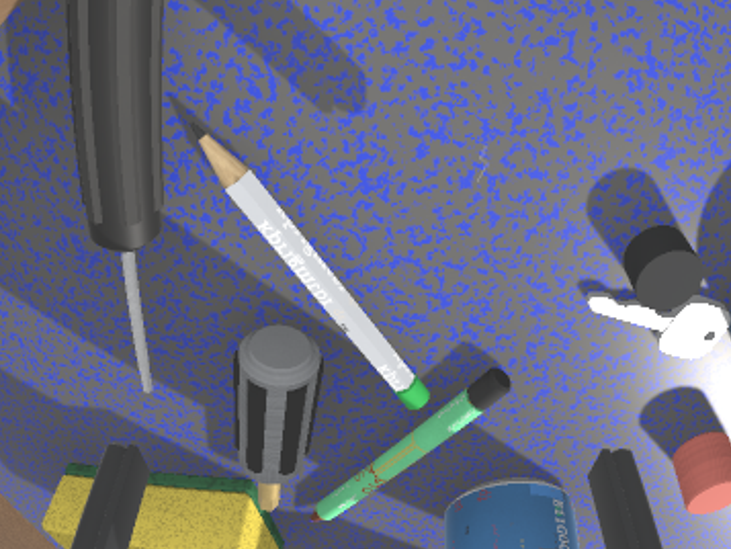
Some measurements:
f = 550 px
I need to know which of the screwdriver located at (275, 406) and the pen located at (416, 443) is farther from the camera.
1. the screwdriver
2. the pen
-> 2. the pen
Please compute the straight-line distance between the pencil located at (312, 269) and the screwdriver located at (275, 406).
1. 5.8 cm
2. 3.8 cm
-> 2. 3.8 cm
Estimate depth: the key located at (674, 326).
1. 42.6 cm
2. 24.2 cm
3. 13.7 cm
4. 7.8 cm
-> 3. 13.7 cm
